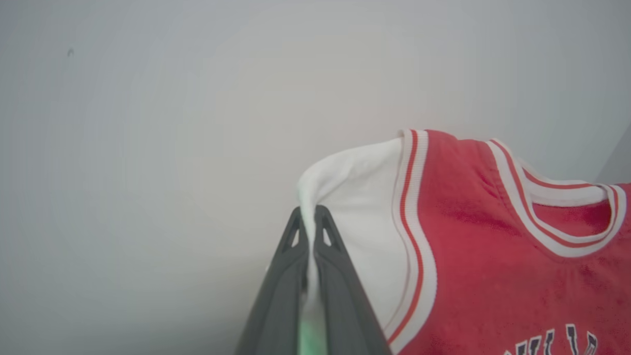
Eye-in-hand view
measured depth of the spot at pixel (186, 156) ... 19.0 cm
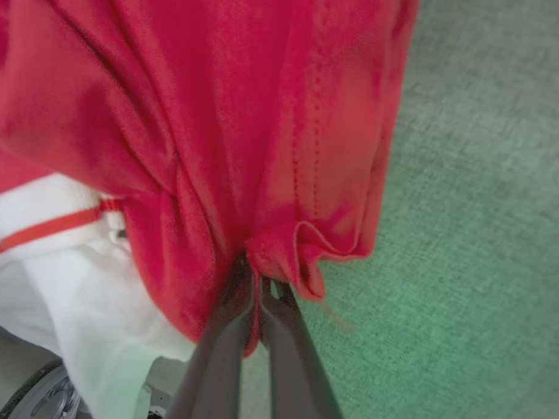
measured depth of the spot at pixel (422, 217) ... 9.1 cm
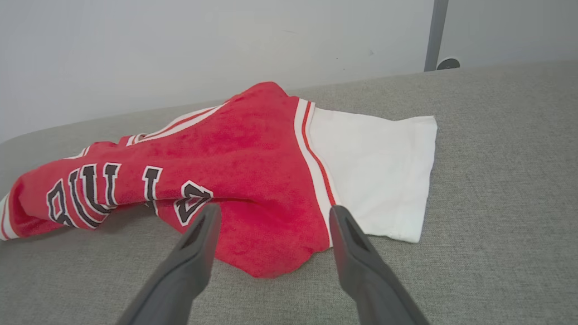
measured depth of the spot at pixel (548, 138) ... 23.8 cm
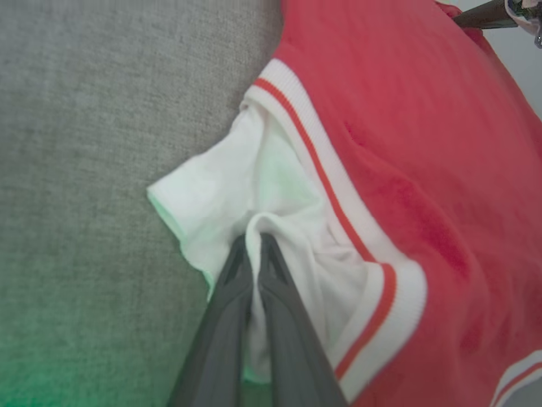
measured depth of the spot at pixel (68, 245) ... 6.6 cm
